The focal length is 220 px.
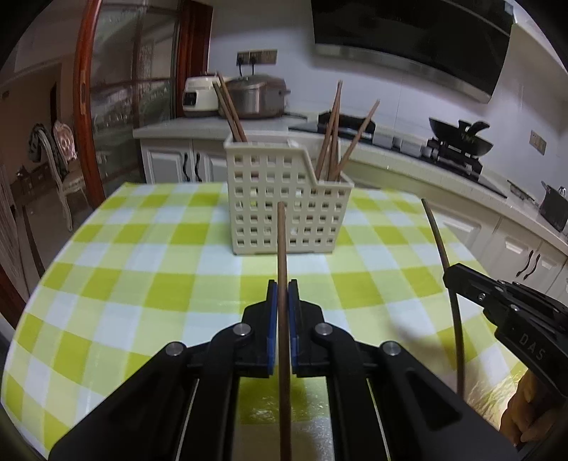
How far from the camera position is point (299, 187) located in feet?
0.79

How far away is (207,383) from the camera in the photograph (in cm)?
5.2

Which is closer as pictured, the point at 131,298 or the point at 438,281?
the point at 131,298

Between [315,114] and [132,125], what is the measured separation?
3.350ft

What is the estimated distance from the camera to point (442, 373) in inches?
6.01

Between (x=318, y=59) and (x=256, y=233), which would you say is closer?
(x=256, y=233)

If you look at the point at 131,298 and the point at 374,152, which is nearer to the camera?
the point at 131,298

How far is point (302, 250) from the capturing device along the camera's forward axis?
297 millimetres

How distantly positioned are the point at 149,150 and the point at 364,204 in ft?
3.13

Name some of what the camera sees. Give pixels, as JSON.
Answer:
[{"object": "basket", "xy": [288, 199]}]

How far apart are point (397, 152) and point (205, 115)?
2.937ft

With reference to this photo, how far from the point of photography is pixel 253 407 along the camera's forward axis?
0.14m

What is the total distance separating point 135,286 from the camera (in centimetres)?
22.3

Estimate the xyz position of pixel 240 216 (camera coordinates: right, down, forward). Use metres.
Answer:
(-0.051, -0.020, 0.256)

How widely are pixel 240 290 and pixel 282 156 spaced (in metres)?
0.15

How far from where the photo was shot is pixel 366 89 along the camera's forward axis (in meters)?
0.86

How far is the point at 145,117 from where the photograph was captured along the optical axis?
97.1cm

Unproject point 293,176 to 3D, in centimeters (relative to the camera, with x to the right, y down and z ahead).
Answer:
(1.1, -6.2, 23.0)
